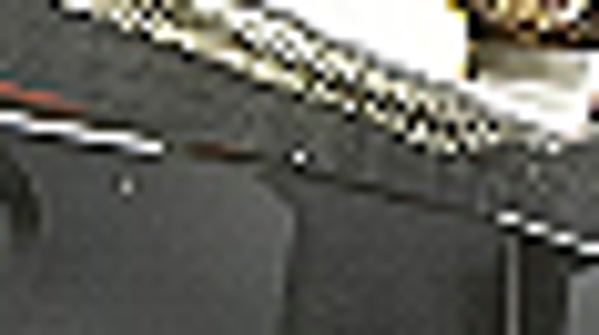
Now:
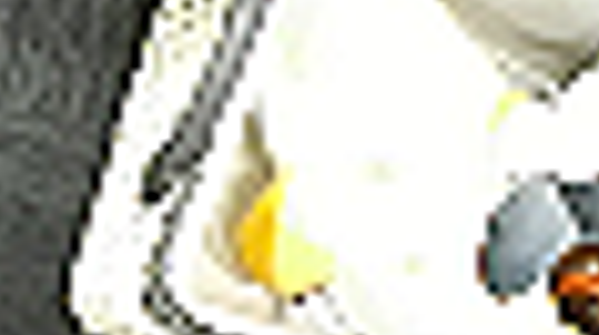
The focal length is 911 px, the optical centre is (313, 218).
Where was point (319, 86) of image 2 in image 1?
out of view
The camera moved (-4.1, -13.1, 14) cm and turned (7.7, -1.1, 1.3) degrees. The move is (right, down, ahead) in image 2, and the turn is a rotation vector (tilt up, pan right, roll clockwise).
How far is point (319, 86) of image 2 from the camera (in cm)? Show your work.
Match in image 1: out of view, so can't triangulate
Estimated depth: about 49.9 cm
